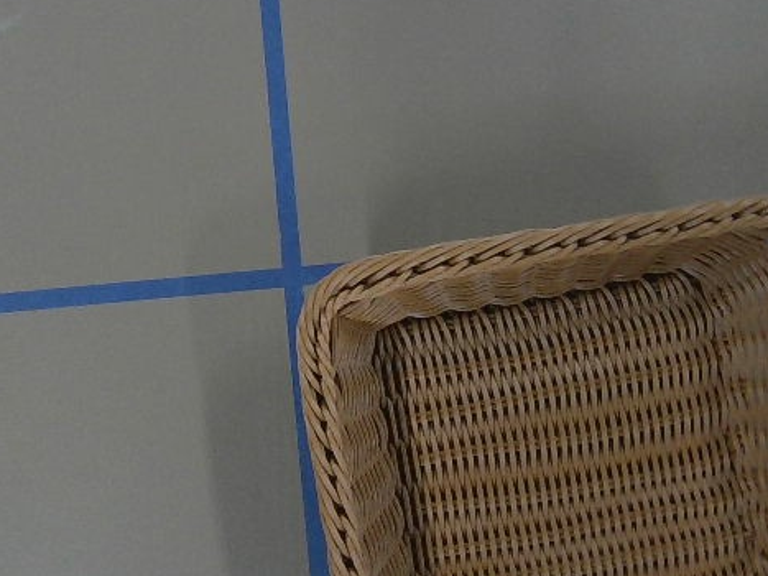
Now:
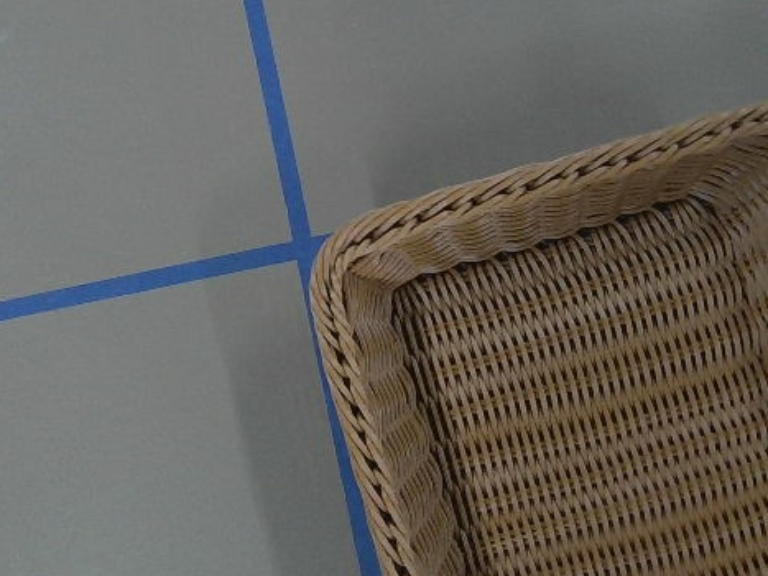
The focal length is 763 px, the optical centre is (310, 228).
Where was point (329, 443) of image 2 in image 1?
[297, 472]
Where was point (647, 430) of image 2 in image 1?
[609, 494]
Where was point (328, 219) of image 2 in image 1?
[320, 251]
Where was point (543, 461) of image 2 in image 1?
[505, 514]
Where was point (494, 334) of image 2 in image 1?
[472, 385]
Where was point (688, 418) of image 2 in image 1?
[649, 487]
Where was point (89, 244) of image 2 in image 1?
[76, 247]
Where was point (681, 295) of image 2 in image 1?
[658, 366]
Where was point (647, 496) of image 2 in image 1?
[601, 558]
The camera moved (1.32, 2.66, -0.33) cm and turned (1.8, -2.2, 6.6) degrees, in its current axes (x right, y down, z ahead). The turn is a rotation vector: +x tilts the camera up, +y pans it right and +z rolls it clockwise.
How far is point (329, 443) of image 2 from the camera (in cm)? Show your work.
Match in image 1: (297, 472)
Lens distortion: small
Corrected for the turn = (297, 472) rotated by (-1.8, 2.2, -6.6) degrees = (356, 497)
Shift in y = 497 − 443 = 54 px
Pixels from centre = 497 − 228 = 269 px
Depth = (focal length × move down − pixels from centre × move ahead) ÷ shift = (763 × 2.66 − 269 × (-0.33)) ÷ 54 = (2029.58 − (-88.77)) ÷ 54 = 2118.35 ÷ 54 = 39.2 cm
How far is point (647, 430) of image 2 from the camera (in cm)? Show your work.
Match in image 1: (609, 494)
Lens distortion: small
Corrected for the turn = (609, 494) rotated by (-1.8, 2.2, -6.6) degrees = (678, 487)
Shift in y = 487 − 430 = 57 px
Pixels from centre = 487 − 228 = 259 px
Depth = (focal length × move down − pixels from centre × move ahead) ÷ shift = (763 × 2.66 − 259 × (-0.33)) ÷ 57 = (2029.58 − (-85.47)) ÷ 57 = 2115.05 ÷ 57 = 37.1 cm
